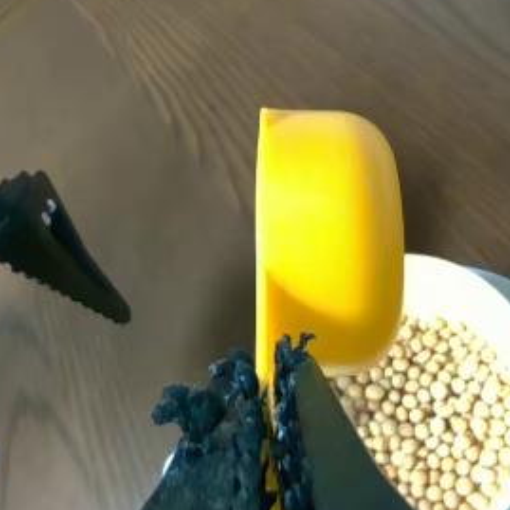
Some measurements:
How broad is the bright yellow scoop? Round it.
1 in.
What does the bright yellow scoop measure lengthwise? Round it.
2 in.
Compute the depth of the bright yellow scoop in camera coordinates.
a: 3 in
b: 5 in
b
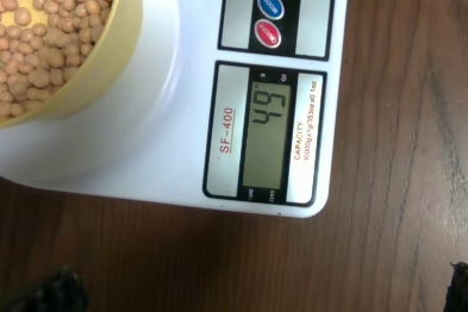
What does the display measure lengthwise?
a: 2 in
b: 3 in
a
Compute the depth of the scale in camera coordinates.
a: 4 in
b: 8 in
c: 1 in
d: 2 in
b
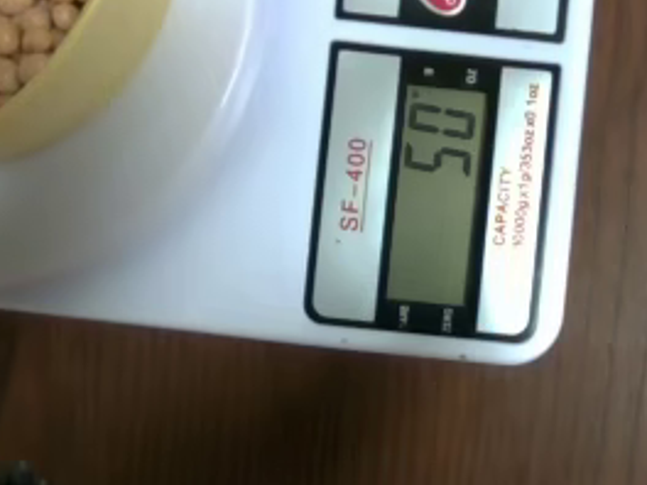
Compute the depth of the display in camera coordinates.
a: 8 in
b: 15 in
a
